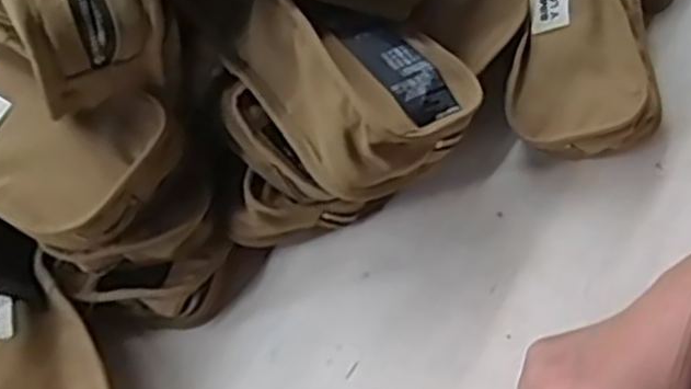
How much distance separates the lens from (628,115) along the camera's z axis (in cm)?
43.7

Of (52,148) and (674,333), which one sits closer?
(674,333)

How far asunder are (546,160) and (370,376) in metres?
0.17

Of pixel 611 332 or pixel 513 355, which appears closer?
pixel 611 332

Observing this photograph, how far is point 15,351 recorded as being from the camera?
1.584ft

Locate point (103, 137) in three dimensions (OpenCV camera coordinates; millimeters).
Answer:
(-118, -31, 445)

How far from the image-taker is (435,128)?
39.9 cm

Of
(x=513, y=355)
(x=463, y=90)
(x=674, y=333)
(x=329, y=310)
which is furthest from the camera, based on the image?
(x=329, y=310)

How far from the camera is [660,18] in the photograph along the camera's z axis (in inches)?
20.59

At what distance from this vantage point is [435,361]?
477 mm

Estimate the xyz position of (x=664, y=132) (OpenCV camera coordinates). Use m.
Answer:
(0.203, -0.038, 0.485)

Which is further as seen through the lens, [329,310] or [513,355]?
[329,310]

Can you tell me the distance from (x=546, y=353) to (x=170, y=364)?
23.7 cm

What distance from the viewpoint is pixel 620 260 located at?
469 mm

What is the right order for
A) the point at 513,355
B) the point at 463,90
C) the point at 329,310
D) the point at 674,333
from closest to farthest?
the point at 674,333 < the point at 463,90 < the point at 513,355 < the point at 329,310

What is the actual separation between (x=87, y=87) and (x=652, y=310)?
295 millimetres

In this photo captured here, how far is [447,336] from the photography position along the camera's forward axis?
1.575 feet

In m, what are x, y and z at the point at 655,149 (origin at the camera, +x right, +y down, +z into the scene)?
(0.197, -0.026, 0.485)

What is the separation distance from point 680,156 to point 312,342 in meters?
0.25

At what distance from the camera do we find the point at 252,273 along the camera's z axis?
1.759ft

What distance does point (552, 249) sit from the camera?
0.48 meters

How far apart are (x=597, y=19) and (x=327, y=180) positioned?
0.624 feet

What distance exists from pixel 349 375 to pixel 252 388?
5.8 centimetres
